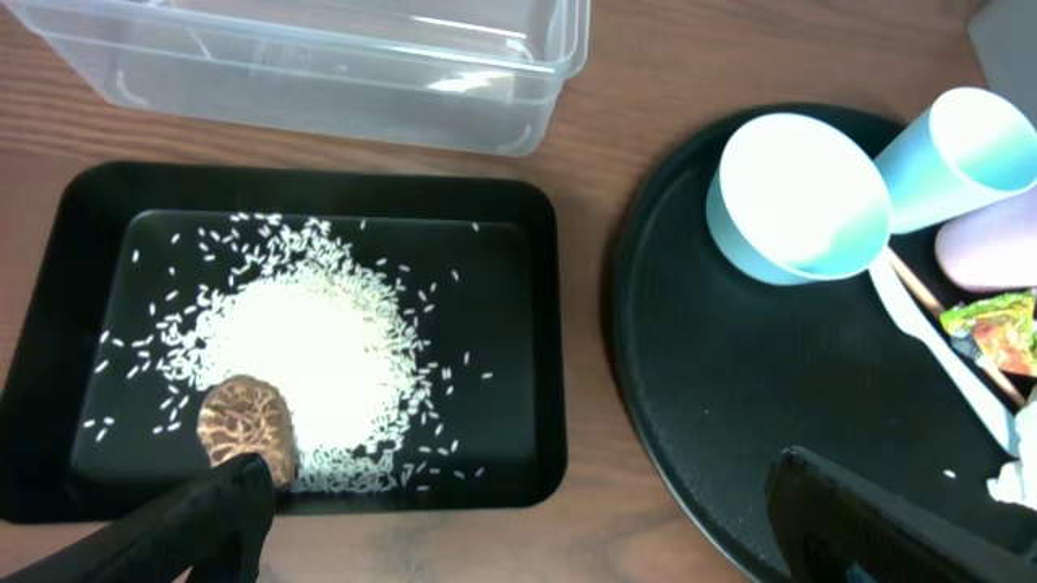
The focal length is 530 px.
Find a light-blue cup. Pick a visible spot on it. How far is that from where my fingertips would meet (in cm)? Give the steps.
Where the fingertips would meet: pixel (517, 478), depth ≈ 9.5 cm
Light-blue cup: pixel (963, 183), depth ≈ 31.3 cm
Forward = object depth - fingertip depth = 31.3 - 9.5 = 21.8 cm
Right of the fingertips ≈ 26.5 cm
Down from the fingertips ≈ -9.9 cm
Distance = √(forward² + right² + down²) = √(21.8² + 26.5² + (-9.9)²) = 35.7 cm
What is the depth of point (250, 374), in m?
0.297
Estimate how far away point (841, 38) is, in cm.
46.3
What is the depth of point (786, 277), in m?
0.340
